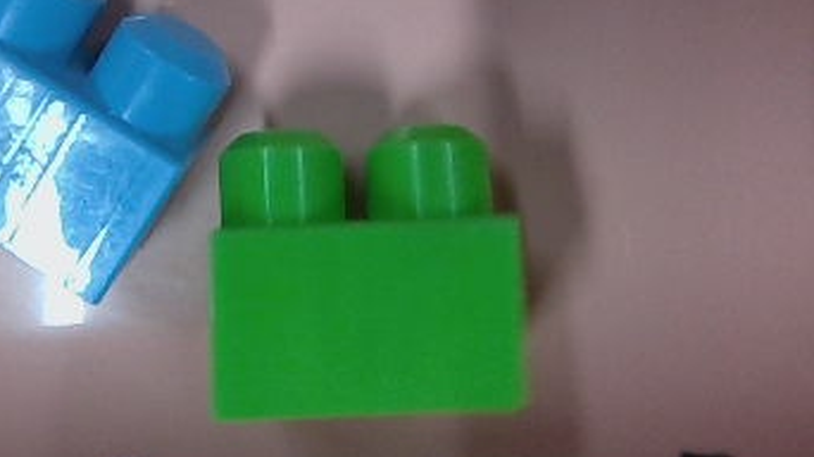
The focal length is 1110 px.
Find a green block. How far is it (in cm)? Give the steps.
Location: (386, 312)
Opposite edges: (214, 279), (523, 267)
Size in pixels = sqrt((523 - 214)**2 + (279 - 267)**2) = 309 px
Real size ~ 6.2 cm
Depth = focal length * real size / size in pixels = 1110 * 6.2 / 309 = 22.3 cm
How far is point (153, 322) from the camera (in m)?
0.273
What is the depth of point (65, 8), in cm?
23.0
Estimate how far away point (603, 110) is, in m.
0.252
